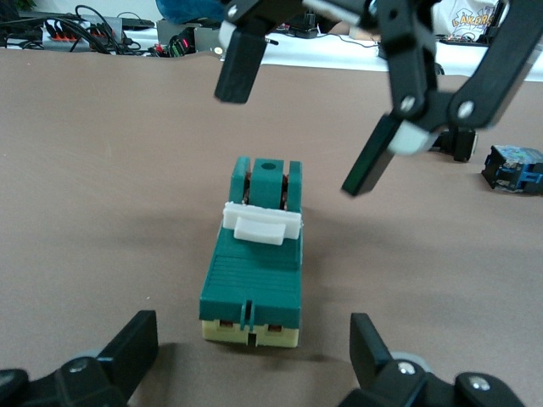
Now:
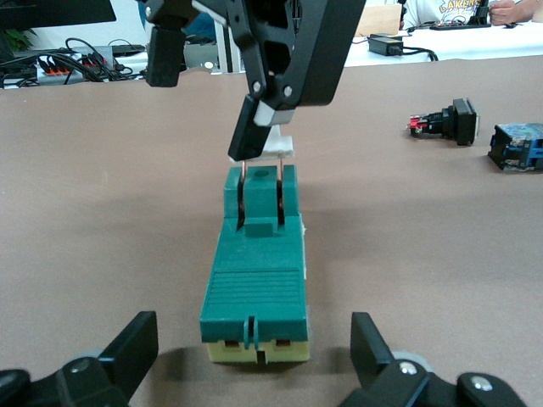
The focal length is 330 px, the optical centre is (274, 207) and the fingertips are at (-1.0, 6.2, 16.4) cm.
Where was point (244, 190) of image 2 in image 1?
[251, 180]
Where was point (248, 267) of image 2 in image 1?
[248, 254]
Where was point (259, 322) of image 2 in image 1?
[256, 306]
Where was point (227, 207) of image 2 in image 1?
[232, 195]
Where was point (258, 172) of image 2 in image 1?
[265, 164]
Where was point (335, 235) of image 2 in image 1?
[330, 233]
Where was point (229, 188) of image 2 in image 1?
[236, 177]
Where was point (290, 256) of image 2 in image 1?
[289, 248]
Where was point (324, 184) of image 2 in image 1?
[324, 183]
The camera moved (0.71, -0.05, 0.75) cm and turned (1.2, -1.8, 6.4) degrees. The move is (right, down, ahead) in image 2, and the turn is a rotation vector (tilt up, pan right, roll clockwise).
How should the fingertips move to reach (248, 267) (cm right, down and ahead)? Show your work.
In image 1: (248, 254)
Lens distortion: small
Without the rotation = (248, 254) rotated by (-1.2, 1.8, -6.4) degrees = (264, 263)
Parallax in x = 264 − 248 = 16 px
Pixels from centre = 264 − 274 = -10 px
Depth = (focal length × move right − pixels from centre × move ahead) ÷ parallax = (330 × 0.71 − (-10) × 0.75) ÷ 16 = (234.3 − (-7.5)) ÷ 16 = 241.8 ÷ 16 = 15.1 cm
Right of the camera = (x − centre x) × depth ÷ focal length = (248 − 274) × 15.1 ÷ 330 = -1.2 cm
Down from the camera = (y − centre y) × depth ÷ focal length = (267 − 207) × 15.1 ÷ 330 = 2.7 cm
Offset = (right, down, depth) − fingertips = (-1.2, 2.7, 15.1) − (-1.0, 6.2, 16.4) = (-0.2, -3.5, -1.3) cm
Between the fingers? no
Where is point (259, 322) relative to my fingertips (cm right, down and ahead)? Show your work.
In image 1: (256, 306)
Lens distortion: small
Without the rotation = (256, 306) rotated by (-1.2, 1.8, -6.4) degrees = (278, 314)
Parallax in x = 278 − 259 = 19 px
Pixels from centre = 278 − 274 = 4 px
Depth = (focal length × move right − pixels from centre × move ahead) ÷ parallax = (330 × 0.71 − 4 × 0.75) ÷ 19 = (234.3 − 3) ÷ 19 = 231.3 ÷ 19 = 12.2 cm
Right of the camera = (x − centre x) × depth ÷ focal length = (259 − 274) × 12.2 ÷ 330 = -0.6 cm
Down from the camera = (y − centre y) × depth ÷ focal length = (322 − 207) × 12.2 ÷ 330 = 4.3 cm
Offset = (right, down, depth) − fingertips = (-0.6, 4.3, 12.2) − (-1.0, 6.2, 16.4) = (0.4, -1.9, -4.2) cm
Between the fingers? no
